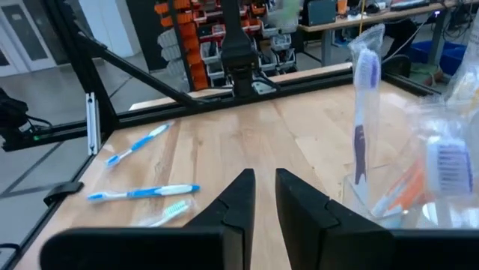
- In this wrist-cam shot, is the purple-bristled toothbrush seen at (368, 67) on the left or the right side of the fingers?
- Right
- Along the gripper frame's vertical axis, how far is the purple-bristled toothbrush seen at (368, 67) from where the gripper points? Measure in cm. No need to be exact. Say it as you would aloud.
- Four centimetres up
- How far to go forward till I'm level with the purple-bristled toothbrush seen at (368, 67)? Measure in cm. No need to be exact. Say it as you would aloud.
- Ten centimetres
